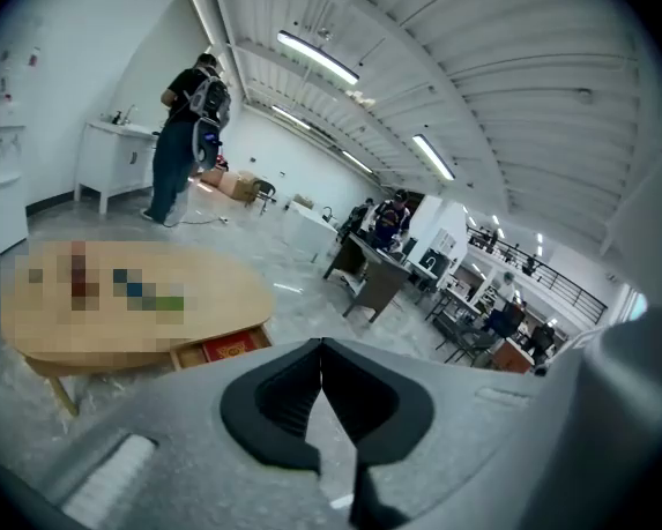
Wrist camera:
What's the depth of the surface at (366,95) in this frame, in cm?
Roughly 215.1 centimeters.
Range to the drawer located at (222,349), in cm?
48.2 centimeters or so.
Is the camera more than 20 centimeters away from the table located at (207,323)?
yep
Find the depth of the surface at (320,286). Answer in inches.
It's roughly 85.3 inches from the lens.
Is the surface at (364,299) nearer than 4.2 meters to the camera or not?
yep
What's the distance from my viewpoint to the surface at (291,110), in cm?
The surface at (291,110) sits about 360.1 centimeters away.
